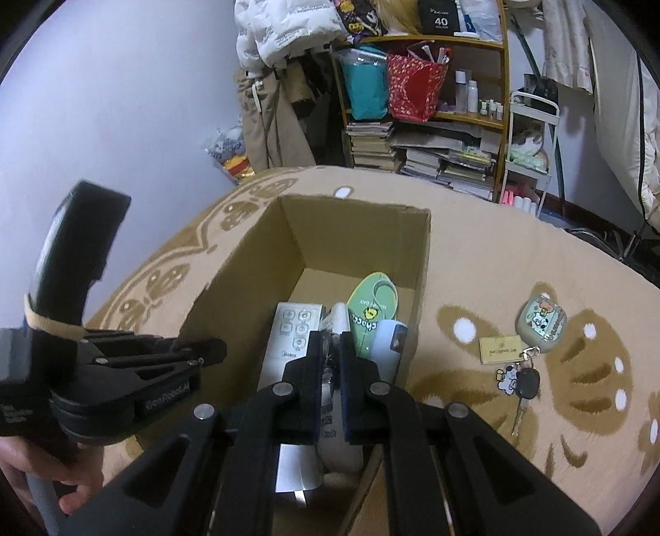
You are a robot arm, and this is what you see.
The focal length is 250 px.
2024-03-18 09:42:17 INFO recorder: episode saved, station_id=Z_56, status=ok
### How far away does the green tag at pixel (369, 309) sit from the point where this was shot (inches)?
9.7 inches

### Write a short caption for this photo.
Gripper reaching into a cardboard box on a bed

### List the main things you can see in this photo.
A black gripper, a hand, a cardboard box with remotes and other items, keys with a tag, a patterned blanket, and shelves with bags and papers.

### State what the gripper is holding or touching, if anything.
The gripper's jaws are down in the cardboard box and seem to be closed on a slim item among the remotes, though it's hard to be sure.

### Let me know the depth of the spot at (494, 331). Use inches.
8.6 inches

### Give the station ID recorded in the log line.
Z_56

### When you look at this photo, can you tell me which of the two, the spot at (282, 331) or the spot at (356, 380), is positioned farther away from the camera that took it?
the spot at (282, 331)

